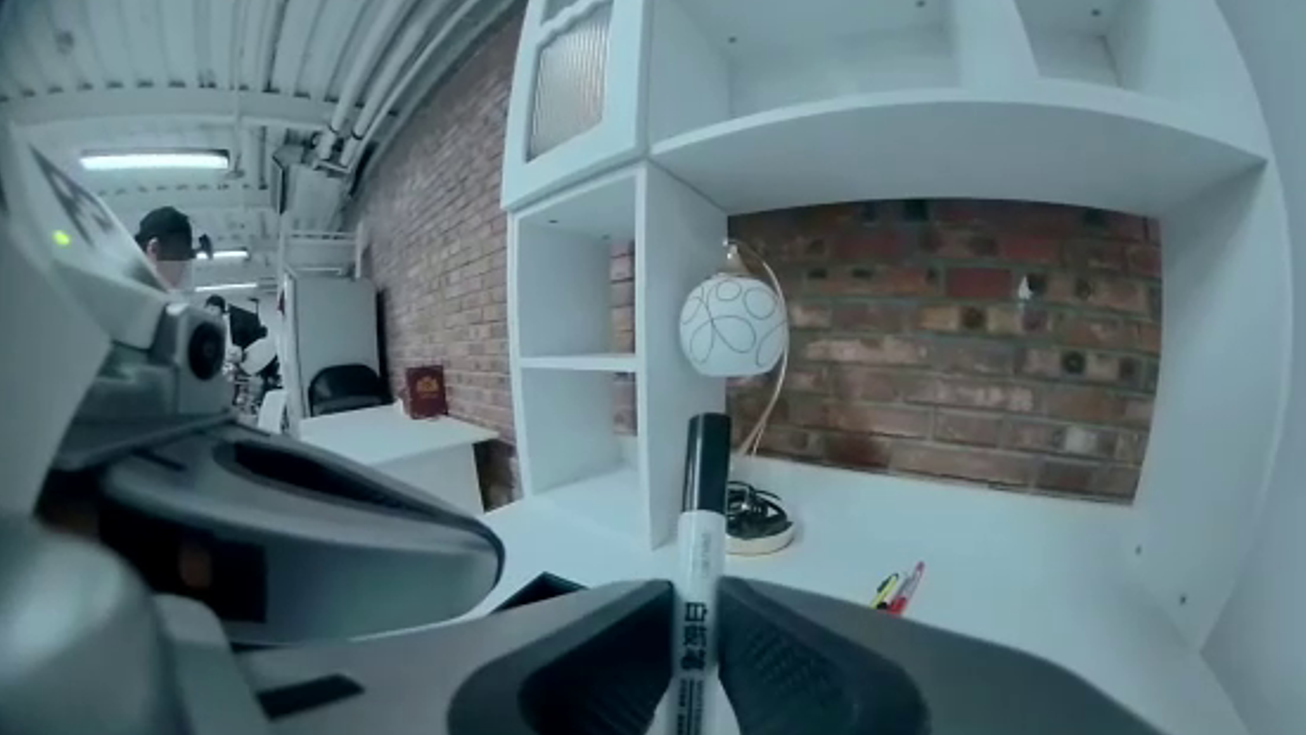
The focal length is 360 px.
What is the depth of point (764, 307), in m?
0.386
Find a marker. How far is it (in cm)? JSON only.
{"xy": [693, 695], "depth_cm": 9.7}
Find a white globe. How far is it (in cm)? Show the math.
Pixel: (731, 316)
Edges: (681, 324), (785, 324)
Span in pixels = 785 - 681 = 104 px
True span: about 11.9 cm
Depth = focal length * true span / span in pixels = 360 * 11.9 / 104 = 41.2 cm
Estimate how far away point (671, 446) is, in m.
0.488
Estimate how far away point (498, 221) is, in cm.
103.1
